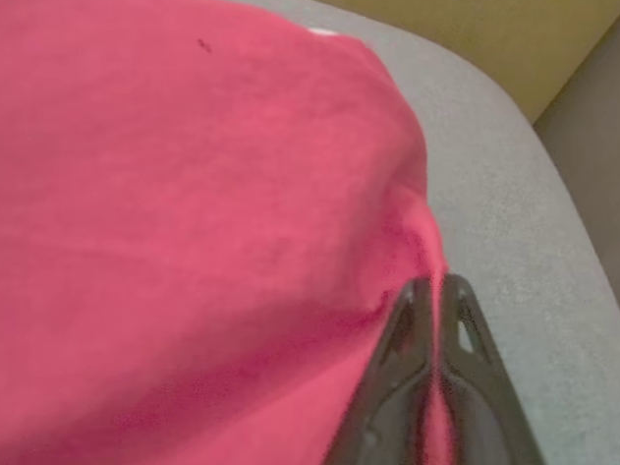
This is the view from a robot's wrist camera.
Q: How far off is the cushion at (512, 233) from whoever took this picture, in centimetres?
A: Approx. 22.6 centimetres.
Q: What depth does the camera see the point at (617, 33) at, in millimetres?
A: Approx. 405 millimetres.
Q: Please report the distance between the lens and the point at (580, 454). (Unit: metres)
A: Approx. 0.157 metres.
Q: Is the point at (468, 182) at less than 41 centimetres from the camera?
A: Yes.
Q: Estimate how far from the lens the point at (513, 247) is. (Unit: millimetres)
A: Approx. 218 millimetres.
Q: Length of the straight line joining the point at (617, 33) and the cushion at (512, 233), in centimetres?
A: Approx. 31.9 centimetres.
